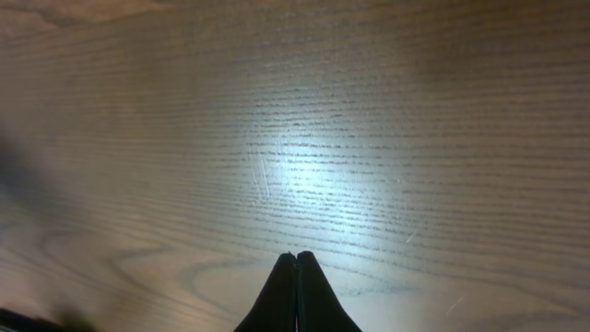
What distance is the surface at (225, 160) from the camera at?

roughly 19.5 cm

Camera-wise, the surface at (128, 302) or the surface at (587, 218), which is closer?

the surface at (587, 218)

Determine whether the surface at (415, 130) is positioned at a distance of less than 6 cm from the camera. Answer yes or no.

no

For this image, determine the depth of the surface at (467, 281).

roughly 17.6 cm

What's the range from the camera to the surface at (171, 152)?

roughly 20.7 cm

Find the depth of the surface at (376, 316).

roughly 21.3 cm

